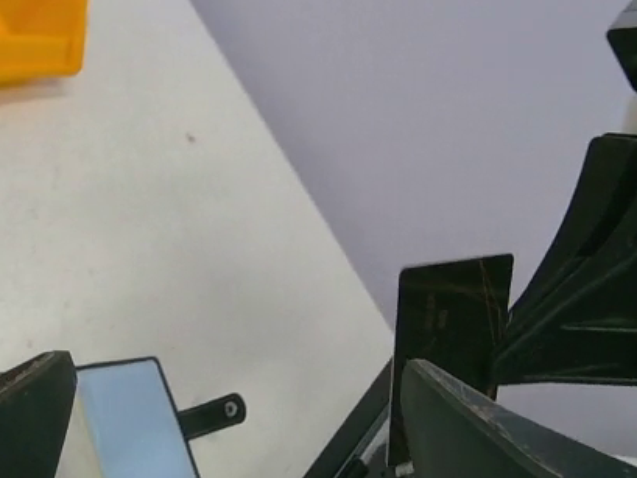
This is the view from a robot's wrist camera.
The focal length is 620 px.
At what distance from the camera does pixel (159, 282) appear?
a) 80.6 centimeters b) 46.7 centimeters
Answer:
b
Give me the direct distance from pixel (362, 391) to pixel (533, 288).
a) 39.7 centimeters b) 83.2 centimeters c) 174.4 centimeters
Answer:
a
When you look at this photo, can you tell me which of the two, pixel (601, 28) or pixel (87, 248), is positioned farther away from the camera that took it?
a) pixel (87, 248) b) pixel (601, 28)
Answer:
b
Camera distance of pixel (362, 391)?
a) 137.9 centimeters b) 63.7 centimeters
Answer:
b
Say the depth of pixel (533, 288).
a) 5.9 centimeters b) 26.8 centimeters c) 2.7 centimeters d) 12.5 centimeters
Answer:
b
